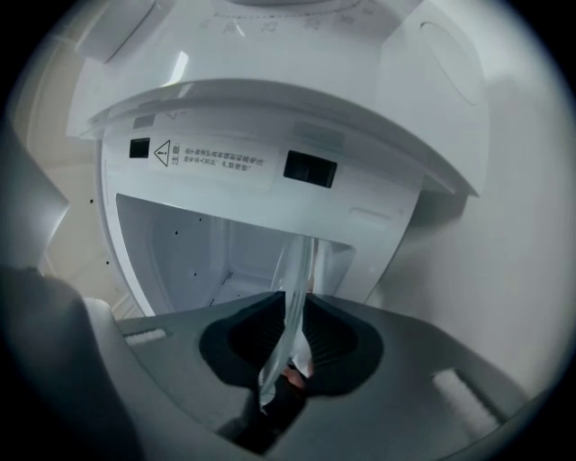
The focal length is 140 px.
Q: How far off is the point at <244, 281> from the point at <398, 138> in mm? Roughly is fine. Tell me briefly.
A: It comes to 429 mm.
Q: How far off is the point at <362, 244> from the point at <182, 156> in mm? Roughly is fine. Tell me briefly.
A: It comes to 119 mm.
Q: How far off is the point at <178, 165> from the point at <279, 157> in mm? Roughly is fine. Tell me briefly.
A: It comes to 59 mm.
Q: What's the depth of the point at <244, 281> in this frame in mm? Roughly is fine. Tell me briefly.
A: It's roughly 373 mm from the lens.
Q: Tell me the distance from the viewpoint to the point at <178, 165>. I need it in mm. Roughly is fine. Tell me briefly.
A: The depth is 61 mm.
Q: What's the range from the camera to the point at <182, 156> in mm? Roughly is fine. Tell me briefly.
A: It's roughly 59 mm from the lens.
